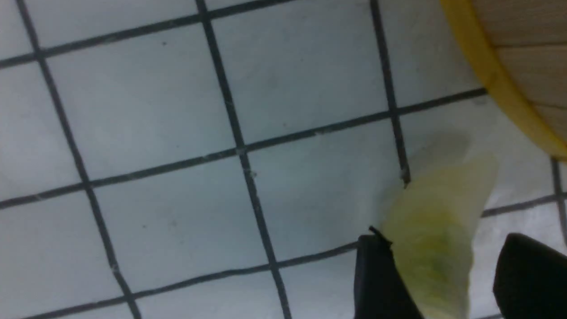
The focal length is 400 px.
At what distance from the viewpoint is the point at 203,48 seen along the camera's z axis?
0.397 feet

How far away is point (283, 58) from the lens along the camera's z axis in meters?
0.123

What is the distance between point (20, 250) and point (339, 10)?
124mm

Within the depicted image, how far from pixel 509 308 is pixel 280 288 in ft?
0.223

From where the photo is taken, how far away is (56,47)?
0.390 feet

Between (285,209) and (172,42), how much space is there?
0.062m

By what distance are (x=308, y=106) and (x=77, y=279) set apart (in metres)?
0.093

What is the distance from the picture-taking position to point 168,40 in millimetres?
120

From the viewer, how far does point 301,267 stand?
0.444ft

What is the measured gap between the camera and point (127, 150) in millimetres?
125

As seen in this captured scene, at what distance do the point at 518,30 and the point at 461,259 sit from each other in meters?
0.070

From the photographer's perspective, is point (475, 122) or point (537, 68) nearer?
point (537, 68)

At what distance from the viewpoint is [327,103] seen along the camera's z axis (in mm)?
125

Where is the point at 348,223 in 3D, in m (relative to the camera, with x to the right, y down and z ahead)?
(0.021, 0.021, 0.133)

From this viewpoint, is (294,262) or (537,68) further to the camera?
(294,262)

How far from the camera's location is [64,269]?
132mm

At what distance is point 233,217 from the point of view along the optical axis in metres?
0.131

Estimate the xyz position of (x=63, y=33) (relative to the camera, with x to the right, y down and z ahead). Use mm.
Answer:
(-64, -36, 118)

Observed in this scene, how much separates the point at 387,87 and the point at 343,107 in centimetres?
1.5

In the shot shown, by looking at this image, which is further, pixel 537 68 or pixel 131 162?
pixel 131 162

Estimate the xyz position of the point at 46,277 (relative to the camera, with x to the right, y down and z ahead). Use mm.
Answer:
(-77, 38, 132)
